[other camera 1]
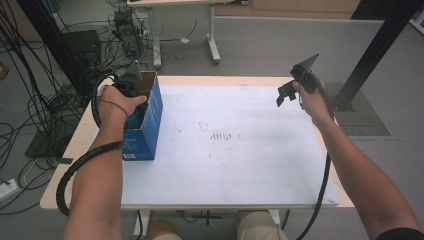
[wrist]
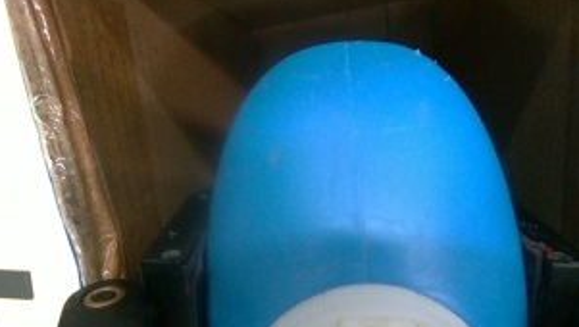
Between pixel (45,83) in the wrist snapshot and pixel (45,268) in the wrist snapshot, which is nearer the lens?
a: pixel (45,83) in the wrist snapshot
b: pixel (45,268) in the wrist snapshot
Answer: a
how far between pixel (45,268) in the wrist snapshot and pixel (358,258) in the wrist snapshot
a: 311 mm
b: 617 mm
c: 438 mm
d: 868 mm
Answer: a
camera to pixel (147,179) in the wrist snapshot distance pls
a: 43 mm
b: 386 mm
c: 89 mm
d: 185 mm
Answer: c
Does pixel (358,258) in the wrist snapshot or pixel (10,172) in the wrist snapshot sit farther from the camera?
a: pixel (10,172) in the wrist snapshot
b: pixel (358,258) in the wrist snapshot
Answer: a
